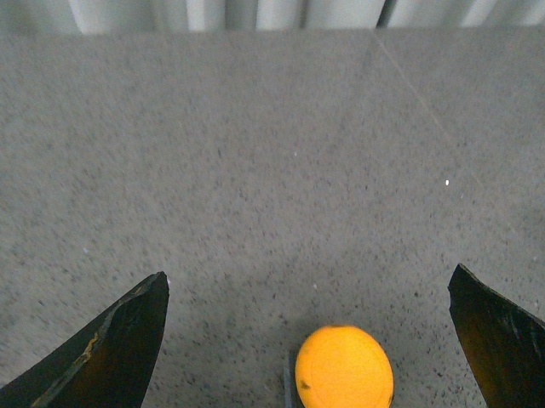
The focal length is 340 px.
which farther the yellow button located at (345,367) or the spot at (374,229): spot at (374,229)
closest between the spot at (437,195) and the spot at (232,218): spot at (232,218)
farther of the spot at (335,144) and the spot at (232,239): spot at (335,144)
